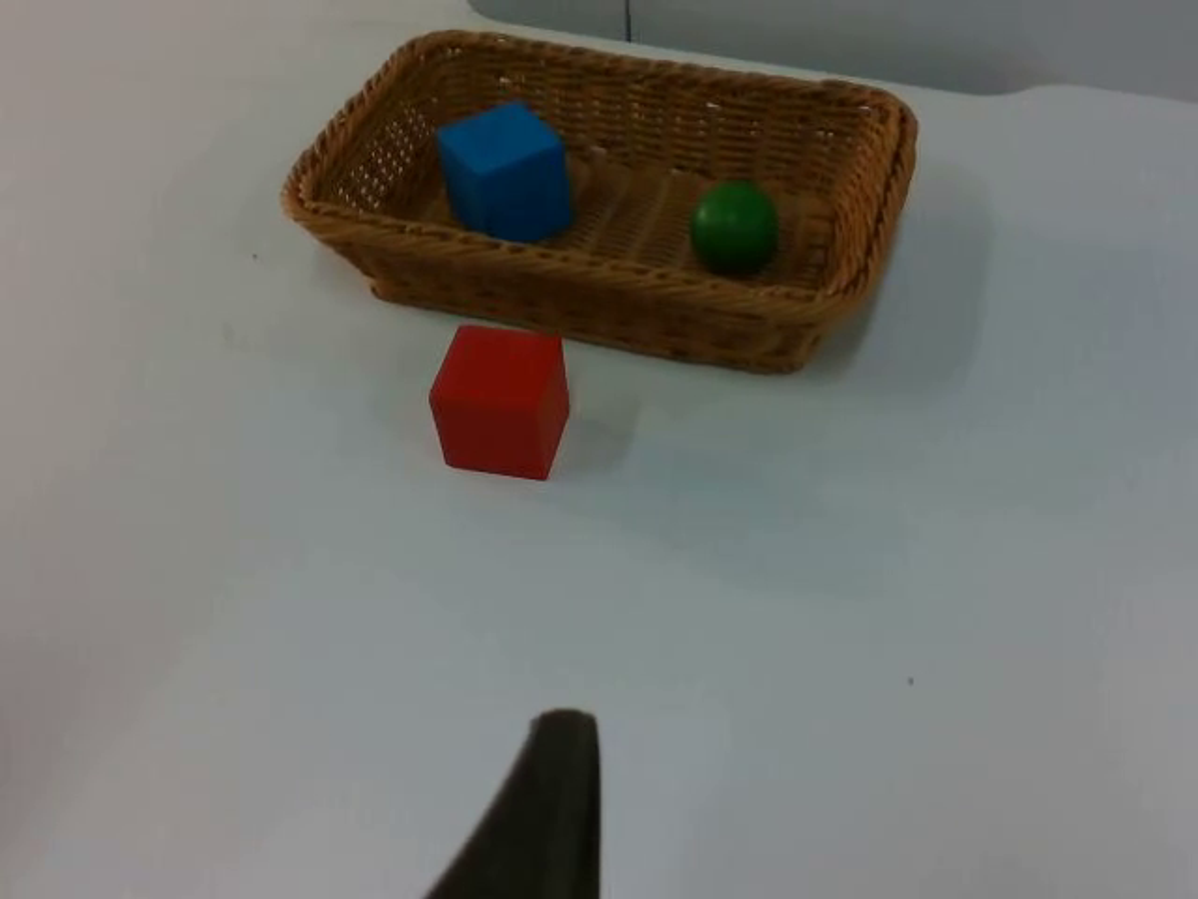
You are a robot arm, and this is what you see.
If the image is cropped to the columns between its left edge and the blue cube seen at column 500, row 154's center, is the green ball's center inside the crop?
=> no
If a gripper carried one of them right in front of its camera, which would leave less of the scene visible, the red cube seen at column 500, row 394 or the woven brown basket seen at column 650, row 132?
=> the woven brown basket
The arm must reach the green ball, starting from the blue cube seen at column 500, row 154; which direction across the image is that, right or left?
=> right
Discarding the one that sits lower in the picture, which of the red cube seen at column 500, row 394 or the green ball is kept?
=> the green ball
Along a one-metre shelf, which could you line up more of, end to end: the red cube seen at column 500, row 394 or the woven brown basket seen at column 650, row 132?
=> the red cube
